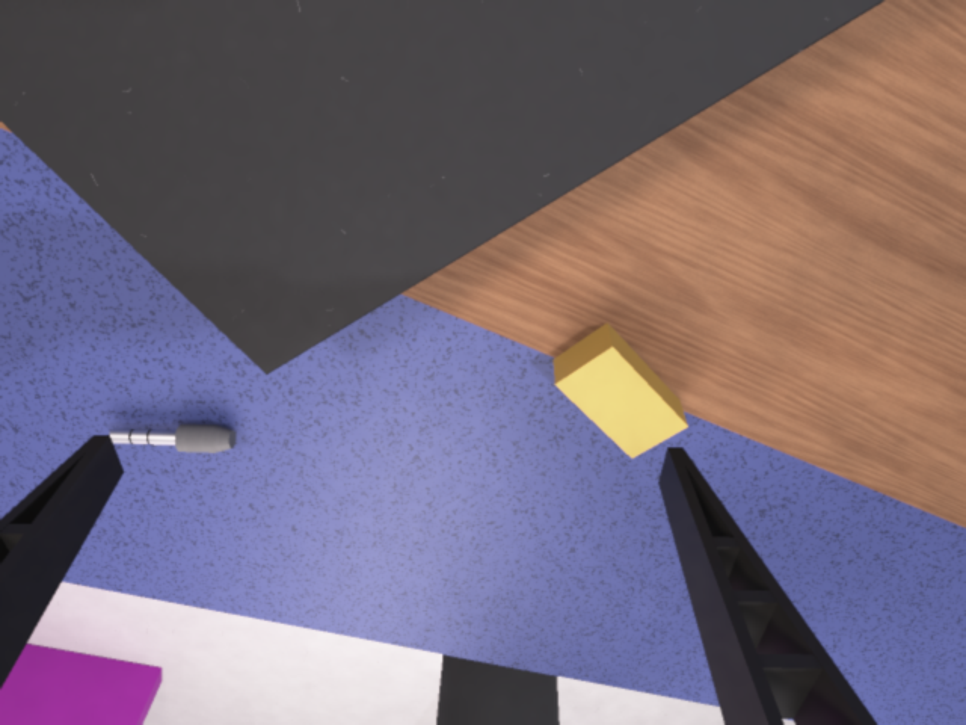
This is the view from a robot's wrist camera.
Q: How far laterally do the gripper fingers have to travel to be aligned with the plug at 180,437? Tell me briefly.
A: 4.3 inches to the left, approximately.
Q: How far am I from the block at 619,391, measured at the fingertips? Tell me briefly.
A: 5.5 inches.
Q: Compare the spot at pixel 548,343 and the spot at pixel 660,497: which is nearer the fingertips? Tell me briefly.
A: The spot at pixel 548,343 sits closer.
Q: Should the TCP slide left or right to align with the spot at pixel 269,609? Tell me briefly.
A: Easy: left.
